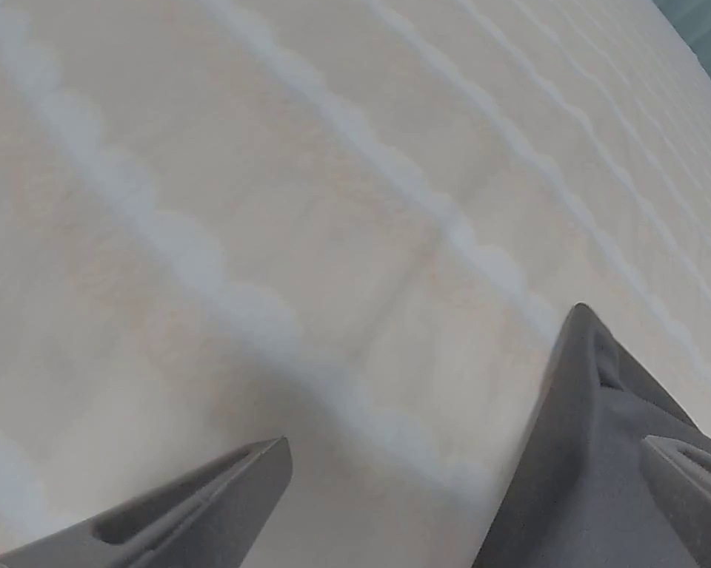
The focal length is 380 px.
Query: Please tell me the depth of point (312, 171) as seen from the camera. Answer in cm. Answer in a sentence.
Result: Point (312, 171) appears at a camera distance of 13.0 cm.
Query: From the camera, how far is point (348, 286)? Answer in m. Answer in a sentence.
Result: Point (348, 286) lies at roughly 0.123 m from the camera.
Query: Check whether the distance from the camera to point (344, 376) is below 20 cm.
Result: Yes
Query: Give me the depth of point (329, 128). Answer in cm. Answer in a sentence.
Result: Along the camera's viewing axis, point (329, 128) is 13.8 cm out.
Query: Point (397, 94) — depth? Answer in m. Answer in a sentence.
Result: Relative to the camera, point (397, 94) sits at a depth of 0.156 m.
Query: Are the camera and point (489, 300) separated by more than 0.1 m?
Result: Yes
